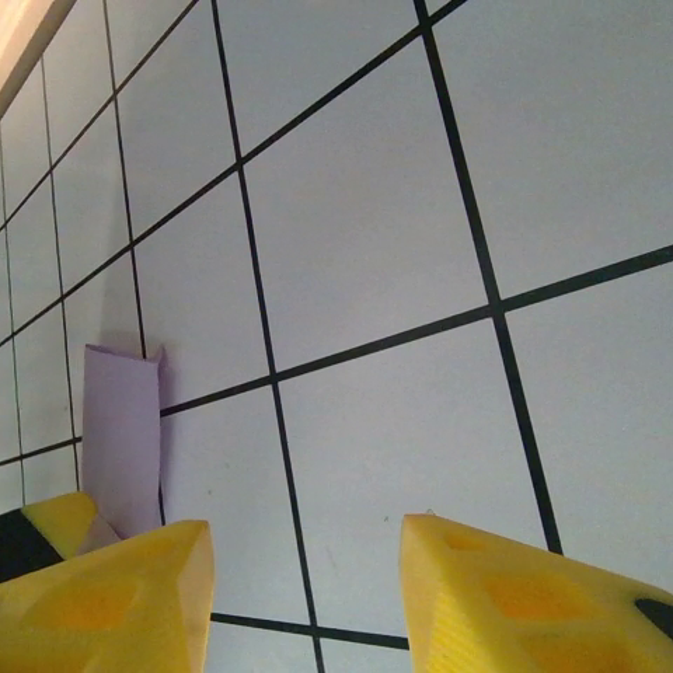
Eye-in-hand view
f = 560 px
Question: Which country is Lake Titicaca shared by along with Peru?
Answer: Lake Titicaca is shared by Peru and Bolivia.

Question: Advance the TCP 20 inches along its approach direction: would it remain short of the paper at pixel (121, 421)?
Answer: No

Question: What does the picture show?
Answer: Yellow gripper fingers are over a pale surface with a black grid, with a folded light purple piece, possibly paper, on the left.

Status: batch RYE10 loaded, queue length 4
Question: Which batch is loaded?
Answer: RYE10

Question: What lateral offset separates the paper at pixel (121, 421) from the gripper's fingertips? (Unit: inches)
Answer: left: 4

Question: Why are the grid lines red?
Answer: The grid lines are black, not red.

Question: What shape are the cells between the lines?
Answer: Roughly square

